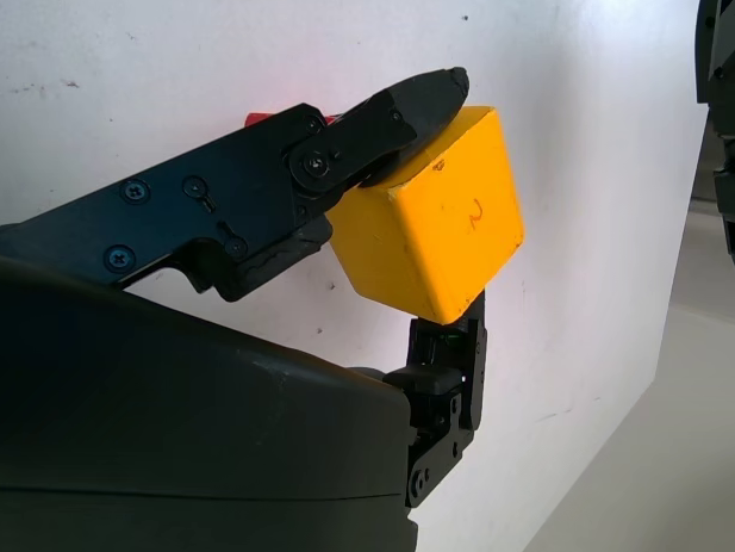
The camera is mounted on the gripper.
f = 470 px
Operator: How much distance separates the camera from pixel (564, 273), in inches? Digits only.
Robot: 17.8
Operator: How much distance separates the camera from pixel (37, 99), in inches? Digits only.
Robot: 5.8
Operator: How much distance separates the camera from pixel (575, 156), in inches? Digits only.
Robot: 15.7
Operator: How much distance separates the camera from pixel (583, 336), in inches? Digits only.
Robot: 21.1
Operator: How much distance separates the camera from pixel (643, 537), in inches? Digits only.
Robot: 28.8
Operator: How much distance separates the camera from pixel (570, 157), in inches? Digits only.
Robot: 15.5
